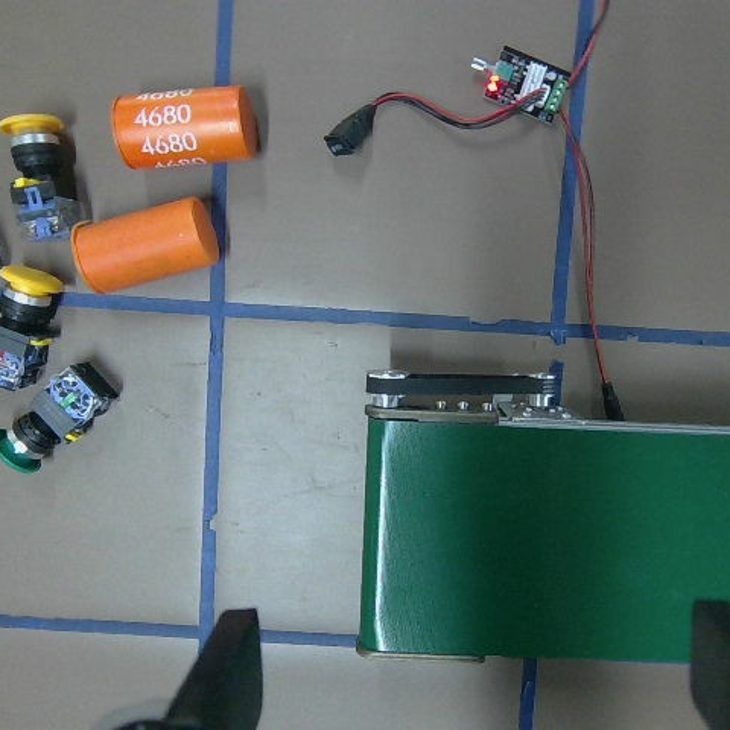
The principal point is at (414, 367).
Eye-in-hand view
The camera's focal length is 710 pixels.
Q: Estimate where the plain orange cylinder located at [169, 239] is relative to the camera in 3D, returning x, y, z in centimeters with axes x right, y down, z forward.
A: (-15.7, -8.2, 45.1)
Q: What are the coordinates, in centimeters, of the yellow-capped button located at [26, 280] in a camera-centered frame with axes x right, y down, z forward?
A: (-25.5, -5.7, 46.3)
